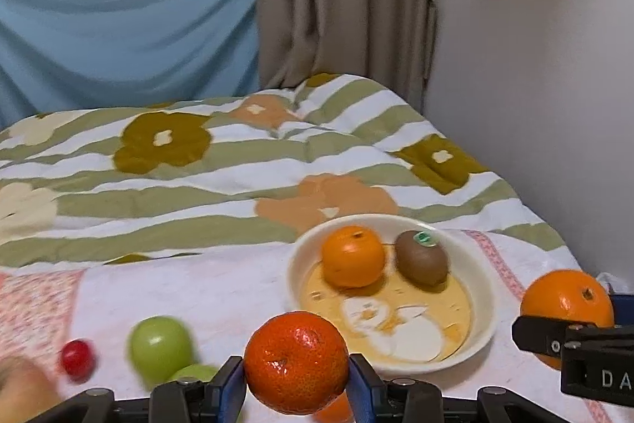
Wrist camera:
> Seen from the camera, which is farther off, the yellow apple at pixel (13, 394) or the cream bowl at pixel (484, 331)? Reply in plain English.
Checking the yellow apple at pixel (13, 394) against the cream bowl at pixel (484, 331), the farther from the camera turns out to be the cream bowl.
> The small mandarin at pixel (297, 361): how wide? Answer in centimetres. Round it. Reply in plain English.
The breadth of the small mandarin at pixel (297, 361) is about 4 cm.
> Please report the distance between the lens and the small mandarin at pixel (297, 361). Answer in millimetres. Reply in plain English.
The range from the camera to the small mandarin at pixel (297, 361) is 136 mm.
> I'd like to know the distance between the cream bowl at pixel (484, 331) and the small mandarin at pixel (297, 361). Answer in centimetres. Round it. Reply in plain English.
The straight-line distance between the cream bowl at pixel (484, 331) and the small mandarin at pixel (297, 361) is 25 cm.
